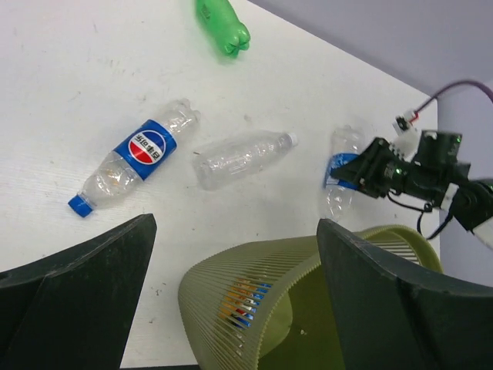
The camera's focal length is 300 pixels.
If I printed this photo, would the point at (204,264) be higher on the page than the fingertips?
no
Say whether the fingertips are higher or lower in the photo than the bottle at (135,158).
lower
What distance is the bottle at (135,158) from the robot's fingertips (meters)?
0.323 m
